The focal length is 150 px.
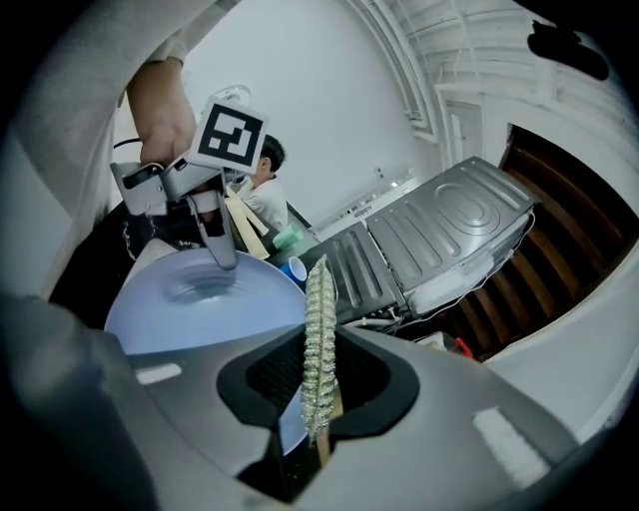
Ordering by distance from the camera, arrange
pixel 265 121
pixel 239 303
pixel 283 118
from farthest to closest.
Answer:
pixel 283 118, pixel 239 303, pixel 265 121

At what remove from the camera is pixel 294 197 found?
2.162m

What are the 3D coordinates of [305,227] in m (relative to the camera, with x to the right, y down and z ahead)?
(-0.299, -0.420, 2.532)

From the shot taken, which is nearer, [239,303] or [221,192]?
[221,192]

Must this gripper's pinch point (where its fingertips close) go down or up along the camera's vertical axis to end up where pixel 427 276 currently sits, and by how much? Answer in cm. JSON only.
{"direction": "down", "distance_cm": 4.3}

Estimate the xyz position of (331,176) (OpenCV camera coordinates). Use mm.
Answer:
(134, -1081, 2021)

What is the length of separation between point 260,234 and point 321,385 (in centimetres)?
46.2

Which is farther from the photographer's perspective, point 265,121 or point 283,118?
point 283,118

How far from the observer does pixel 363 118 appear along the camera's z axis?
4.883ft

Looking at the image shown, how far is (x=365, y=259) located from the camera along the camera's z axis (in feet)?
2.261

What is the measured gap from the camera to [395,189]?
2167 millimetres

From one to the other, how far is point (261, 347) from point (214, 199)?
5.56 inches

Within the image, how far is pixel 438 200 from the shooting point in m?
0.602

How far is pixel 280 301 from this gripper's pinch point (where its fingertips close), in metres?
0.110

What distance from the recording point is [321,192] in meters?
2.181

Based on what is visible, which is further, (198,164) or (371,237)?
(371,237)

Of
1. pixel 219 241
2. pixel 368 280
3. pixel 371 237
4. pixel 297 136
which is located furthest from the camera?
pixel 297 136

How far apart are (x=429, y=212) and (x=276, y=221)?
764mm

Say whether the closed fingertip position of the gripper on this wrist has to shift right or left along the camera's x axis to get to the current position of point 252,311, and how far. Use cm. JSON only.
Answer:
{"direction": "left", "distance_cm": 9.0}

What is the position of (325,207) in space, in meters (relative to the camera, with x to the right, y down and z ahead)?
(0.055, -0.722, 2.378)

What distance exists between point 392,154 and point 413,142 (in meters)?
0.391

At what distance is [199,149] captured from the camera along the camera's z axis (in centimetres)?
8.9

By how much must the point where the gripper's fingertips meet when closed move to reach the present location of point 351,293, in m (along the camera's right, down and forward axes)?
(0.137, 0.134, 0.540)

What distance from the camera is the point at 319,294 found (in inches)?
3.72

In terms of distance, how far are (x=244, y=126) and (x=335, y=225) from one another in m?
2.519

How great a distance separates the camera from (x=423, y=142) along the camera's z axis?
1726 mm

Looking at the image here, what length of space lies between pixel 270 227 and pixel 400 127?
2299 mm
